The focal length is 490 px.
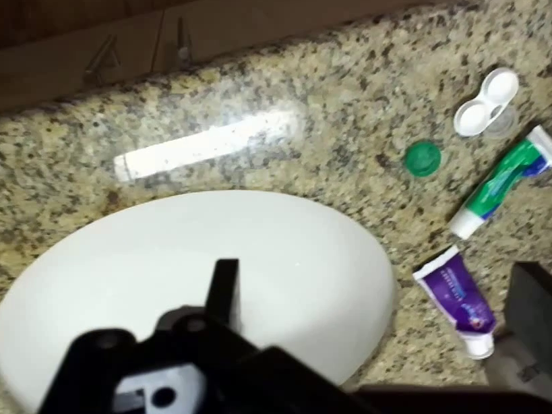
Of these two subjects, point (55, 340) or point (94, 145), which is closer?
point (94, 145)

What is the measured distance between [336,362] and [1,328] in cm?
35.9

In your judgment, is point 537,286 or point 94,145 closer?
point 537,286

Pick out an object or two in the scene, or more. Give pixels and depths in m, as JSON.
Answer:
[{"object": "purple toothpaste", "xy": [456, 293], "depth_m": 0.501}, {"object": "sink", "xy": [176, 245], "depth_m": 0.458}, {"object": "countertop", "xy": [338, 136], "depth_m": 0.423}]

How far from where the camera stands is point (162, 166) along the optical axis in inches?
16.23

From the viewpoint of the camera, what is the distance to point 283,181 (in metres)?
0.43

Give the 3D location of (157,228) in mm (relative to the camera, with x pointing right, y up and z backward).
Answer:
(-105, -20, -442)

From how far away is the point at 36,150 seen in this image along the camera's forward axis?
390 mm

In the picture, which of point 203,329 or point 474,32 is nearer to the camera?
point 203,329

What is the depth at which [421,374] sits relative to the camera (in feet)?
1.92

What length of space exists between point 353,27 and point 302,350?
0.37 m

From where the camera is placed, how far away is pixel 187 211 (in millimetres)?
438

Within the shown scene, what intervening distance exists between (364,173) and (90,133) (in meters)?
0.23

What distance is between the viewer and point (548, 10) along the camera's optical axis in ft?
1.31

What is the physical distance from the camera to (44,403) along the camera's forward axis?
0.09 m

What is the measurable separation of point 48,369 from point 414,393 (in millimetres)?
499

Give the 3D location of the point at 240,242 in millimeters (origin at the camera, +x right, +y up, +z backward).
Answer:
(-34, -34, -476)

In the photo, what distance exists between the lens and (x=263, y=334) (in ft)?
1.87
